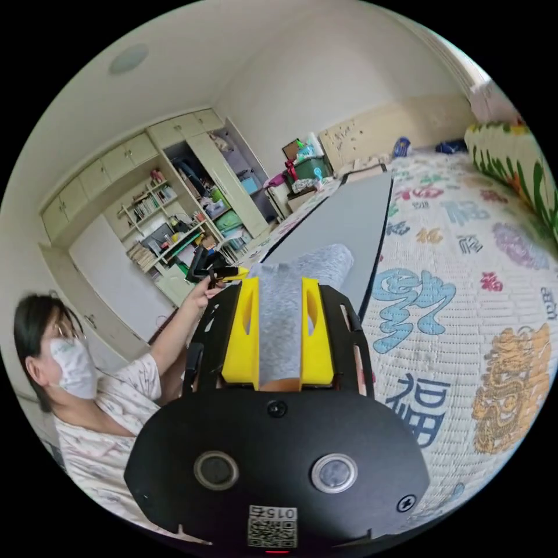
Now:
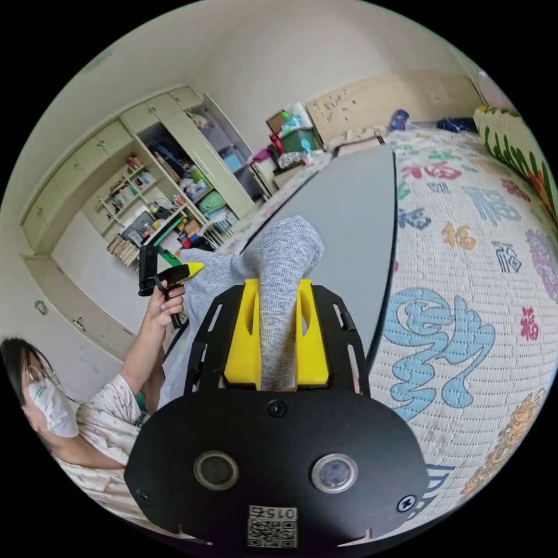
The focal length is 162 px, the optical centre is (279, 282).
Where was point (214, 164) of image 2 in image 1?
[232, 186]
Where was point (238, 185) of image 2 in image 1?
[253, 206]
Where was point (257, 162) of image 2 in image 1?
[272, 186]
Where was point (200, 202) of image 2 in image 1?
[217, 220]
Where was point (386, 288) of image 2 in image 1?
[373, 271]
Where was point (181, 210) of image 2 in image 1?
[200, 226]
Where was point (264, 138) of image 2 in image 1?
[280, 164]
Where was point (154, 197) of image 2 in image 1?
[175, 211]
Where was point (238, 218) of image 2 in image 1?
[252, 237]
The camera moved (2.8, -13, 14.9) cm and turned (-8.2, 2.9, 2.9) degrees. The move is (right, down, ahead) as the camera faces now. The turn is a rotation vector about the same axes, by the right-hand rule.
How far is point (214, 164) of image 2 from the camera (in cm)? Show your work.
Same point in image 1: (232, 186)
Lens distortion: too large to triangulate
Estimated depth ≈ 311.3 cm
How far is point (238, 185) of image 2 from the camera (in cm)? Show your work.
Same point in image 1: (253, 206)
Lens distortion: too large to triangulate
Estimated depth ≈ 365.2 cm
